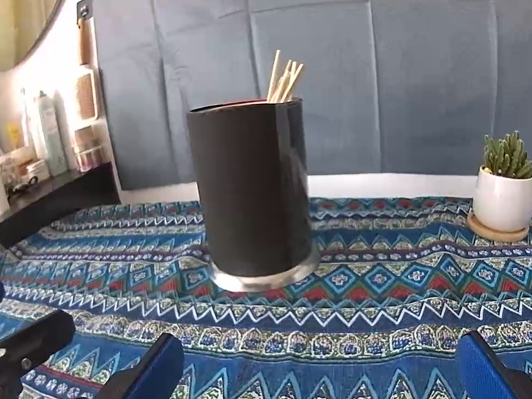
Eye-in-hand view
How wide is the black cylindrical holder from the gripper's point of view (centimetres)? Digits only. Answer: 9.7
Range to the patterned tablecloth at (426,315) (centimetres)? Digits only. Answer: 25.3
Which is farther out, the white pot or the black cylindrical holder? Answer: white pot
